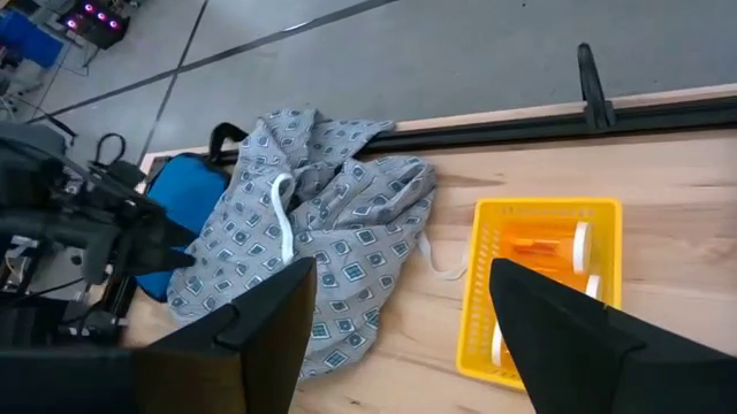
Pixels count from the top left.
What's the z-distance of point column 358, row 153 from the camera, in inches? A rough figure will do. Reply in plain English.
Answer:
The camera sees point column 358, row 153 at a depth of 20 inches.
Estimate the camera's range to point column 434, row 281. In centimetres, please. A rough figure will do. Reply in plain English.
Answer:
The distance between the lens and point column 434, row 281 is 40 centimetres.
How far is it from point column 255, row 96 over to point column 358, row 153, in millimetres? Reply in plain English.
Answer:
As the crow flies, point column 255, row 96 to point column 358, row 153 is 2200 millimetres.
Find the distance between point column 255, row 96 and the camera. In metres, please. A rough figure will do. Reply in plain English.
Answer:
The range from the camera to point column 255, row 96 is 2.47 metres.
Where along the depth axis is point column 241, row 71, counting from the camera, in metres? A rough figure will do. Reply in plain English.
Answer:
Looking through the camera, point column 241, row 71 is about 2.69 metres away.
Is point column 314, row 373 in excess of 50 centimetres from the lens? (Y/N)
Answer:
N
